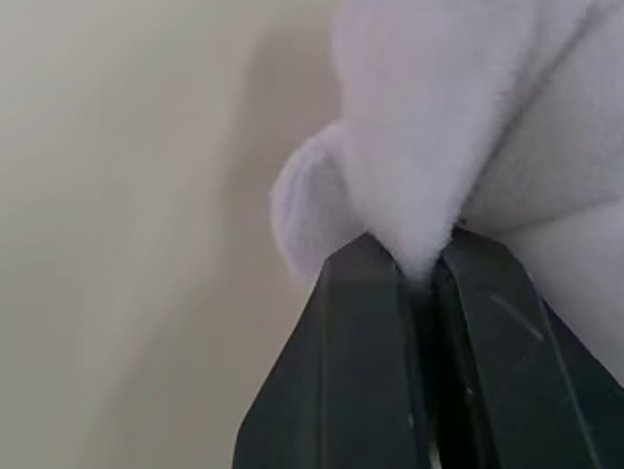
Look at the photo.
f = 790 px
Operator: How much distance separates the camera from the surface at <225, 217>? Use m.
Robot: 0.140 m
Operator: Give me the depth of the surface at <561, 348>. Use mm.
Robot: 68 mm
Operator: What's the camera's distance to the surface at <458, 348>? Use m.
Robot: 0.070 m
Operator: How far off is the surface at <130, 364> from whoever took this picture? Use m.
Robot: 0.131 m
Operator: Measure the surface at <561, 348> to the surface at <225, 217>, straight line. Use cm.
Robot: 8.2 cm
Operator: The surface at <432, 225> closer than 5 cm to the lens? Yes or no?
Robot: no
